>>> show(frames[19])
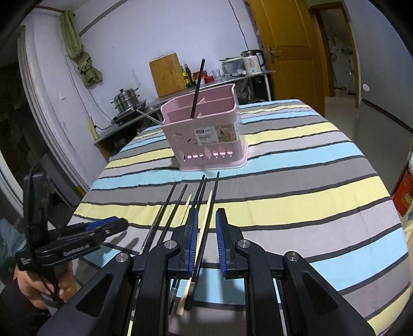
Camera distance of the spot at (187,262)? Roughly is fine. 3 inches or so.
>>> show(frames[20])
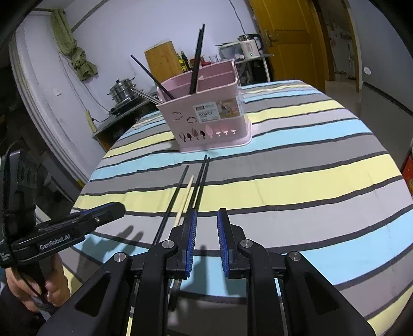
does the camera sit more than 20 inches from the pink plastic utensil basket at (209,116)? No
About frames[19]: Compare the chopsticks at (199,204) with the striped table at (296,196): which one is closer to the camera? The striped table sits closer.
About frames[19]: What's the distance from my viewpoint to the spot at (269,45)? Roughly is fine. That's 42 inches.
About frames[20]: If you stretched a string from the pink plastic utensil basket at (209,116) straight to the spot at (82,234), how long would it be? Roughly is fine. Just about 9 inches.
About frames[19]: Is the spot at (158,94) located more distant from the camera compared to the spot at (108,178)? Yes
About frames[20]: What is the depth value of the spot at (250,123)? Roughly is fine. Roughly 12 inches from the viewpoint.
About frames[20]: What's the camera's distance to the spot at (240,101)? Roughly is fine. Its depth is about 9 inches.
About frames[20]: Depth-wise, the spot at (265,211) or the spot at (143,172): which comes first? The spot at (265,211) is nearer.
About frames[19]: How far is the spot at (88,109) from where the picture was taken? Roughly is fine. 49 inches from the camera.
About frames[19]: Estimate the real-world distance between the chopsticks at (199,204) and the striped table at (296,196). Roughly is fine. approx 6 inches
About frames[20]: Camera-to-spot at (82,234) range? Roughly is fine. 4 inches from the camera.
